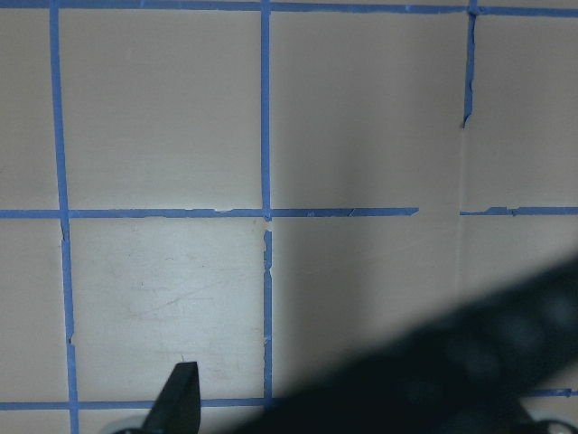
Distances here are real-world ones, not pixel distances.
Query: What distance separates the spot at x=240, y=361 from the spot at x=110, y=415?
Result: Looks like 180 mm.
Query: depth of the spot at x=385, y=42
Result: Depth: 484 mm.
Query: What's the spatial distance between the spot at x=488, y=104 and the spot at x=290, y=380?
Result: They're about 417 mm apart.
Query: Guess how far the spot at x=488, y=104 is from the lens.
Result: Looks like 500 mm.
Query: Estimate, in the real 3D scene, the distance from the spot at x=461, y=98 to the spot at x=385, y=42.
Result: Roughly 111 mm in a straight line.
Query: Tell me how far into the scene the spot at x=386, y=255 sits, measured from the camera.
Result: The depth is 523 mm.
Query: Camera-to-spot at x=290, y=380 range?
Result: Approximately 541 mm.
